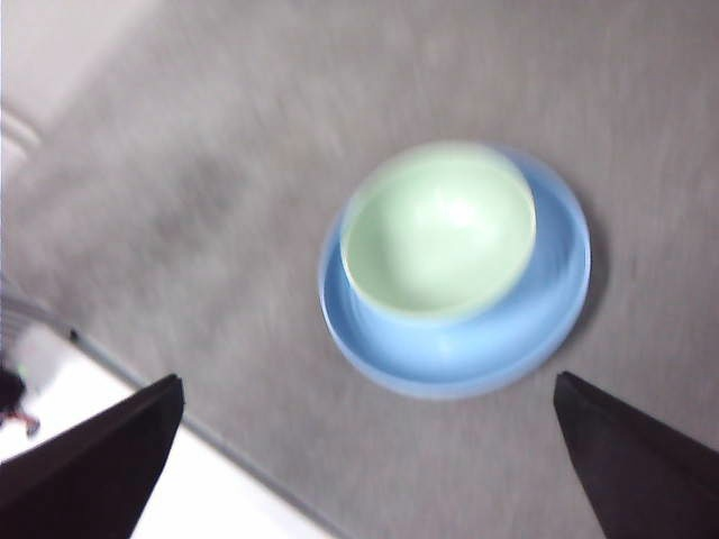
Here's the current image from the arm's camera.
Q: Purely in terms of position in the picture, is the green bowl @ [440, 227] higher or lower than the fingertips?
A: Higher.
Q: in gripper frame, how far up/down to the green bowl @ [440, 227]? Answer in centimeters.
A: Down 4 cm.
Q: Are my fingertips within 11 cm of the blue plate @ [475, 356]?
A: No.
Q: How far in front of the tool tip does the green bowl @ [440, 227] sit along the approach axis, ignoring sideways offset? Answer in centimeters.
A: 28 cm.
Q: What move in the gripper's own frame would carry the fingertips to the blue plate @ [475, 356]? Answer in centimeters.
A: Right 7 cm, down 11 cm, forward 20 cm.
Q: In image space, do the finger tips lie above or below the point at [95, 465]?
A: Above.
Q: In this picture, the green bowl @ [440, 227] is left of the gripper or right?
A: Right.
